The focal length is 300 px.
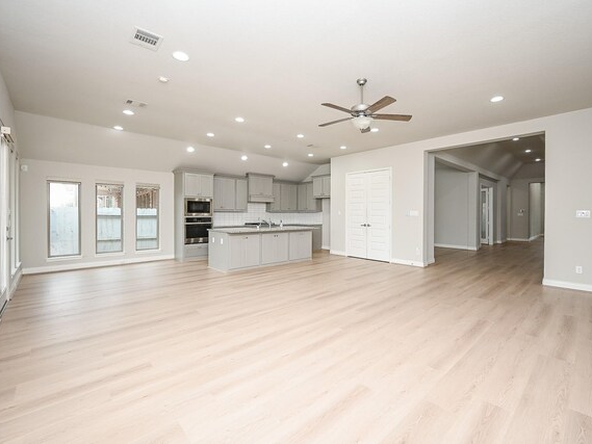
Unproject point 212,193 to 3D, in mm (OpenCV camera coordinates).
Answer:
(-2325, -789, 8515)

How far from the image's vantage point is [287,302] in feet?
13.8

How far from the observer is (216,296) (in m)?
4.52

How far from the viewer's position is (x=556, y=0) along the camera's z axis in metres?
2.30

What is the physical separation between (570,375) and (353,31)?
3.39 meters

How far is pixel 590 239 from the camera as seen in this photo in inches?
181

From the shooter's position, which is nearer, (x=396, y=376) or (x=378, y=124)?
(x=396, y=376)

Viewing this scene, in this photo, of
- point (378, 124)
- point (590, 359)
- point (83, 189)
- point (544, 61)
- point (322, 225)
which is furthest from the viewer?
point (322, 225)

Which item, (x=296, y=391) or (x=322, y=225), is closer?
(x=296, y=391)

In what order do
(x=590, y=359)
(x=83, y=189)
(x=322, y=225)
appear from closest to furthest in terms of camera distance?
(x=590, y=359) → (x=83, y=189) → (x=322, y=225)

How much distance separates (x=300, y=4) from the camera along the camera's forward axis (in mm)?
2424

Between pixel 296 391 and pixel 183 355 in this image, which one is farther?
pixel 183 355

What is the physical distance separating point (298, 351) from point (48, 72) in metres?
4.38

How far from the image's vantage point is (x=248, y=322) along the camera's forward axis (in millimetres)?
3439

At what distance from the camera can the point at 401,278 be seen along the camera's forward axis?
5.63m

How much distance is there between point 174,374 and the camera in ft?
7.71

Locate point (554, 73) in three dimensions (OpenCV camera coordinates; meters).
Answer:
(3.08, -1.77, 3.47)

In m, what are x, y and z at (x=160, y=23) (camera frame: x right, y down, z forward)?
(-1.20, -1.77, 2.72)

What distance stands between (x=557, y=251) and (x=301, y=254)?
507cm

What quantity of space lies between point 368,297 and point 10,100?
612cm

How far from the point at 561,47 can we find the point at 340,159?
19.0ft

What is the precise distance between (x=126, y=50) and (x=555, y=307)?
6.01 m

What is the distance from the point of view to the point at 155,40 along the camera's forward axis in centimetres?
296
